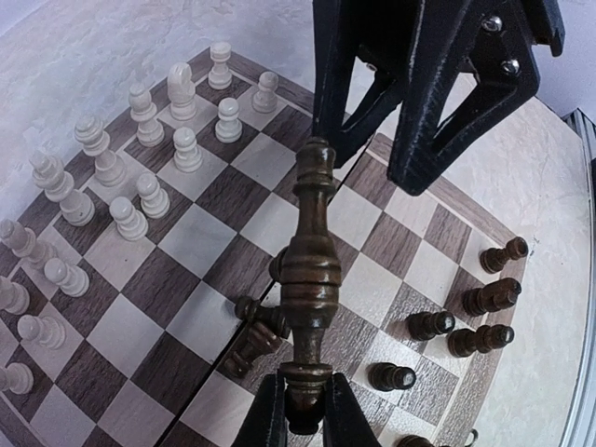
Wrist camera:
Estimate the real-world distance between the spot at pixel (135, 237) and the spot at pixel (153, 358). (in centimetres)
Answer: Around 6.1 cm, point to point.
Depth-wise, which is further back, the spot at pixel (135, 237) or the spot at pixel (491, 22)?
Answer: The spot at pixel (135, 237), it's more distant.
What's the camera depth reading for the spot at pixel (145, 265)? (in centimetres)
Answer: 15.2 cm.
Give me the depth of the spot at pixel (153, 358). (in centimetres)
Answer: Maybe 13.5 cm.
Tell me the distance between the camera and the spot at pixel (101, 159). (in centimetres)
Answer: It's about 14.8 cm away.
